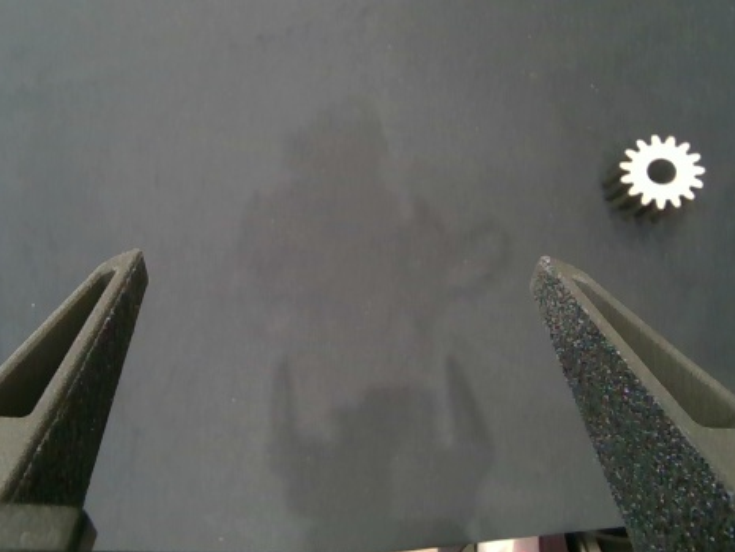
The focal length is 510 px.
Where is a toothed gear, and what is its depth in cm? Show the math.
Pixel: (664, 192)
Edges: (626, 173), (702, 173)
Apparent size = 702 − 626 = 76 px
Actual size ≈ 3.8 cm
Distance = focal length × actual size ÷ apparent size = 510 × 3.8 ÷ 76 = 25.5 cm
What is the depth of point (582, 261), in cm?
30.0
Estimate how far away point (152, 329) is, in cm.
34.1
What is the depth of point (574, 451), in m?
0.288
